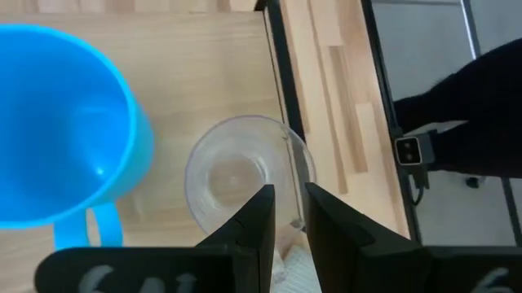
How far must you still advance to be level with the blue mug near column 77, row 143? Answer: 9.2 cm
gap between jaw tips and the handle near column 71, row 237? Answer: 10.6 cm
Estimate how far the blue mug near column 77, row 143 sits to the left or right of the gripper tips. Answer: Left: 15.3 cm
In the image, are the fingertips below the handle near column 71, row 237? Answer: No
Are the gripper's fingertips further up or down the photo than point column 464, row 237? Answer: Up
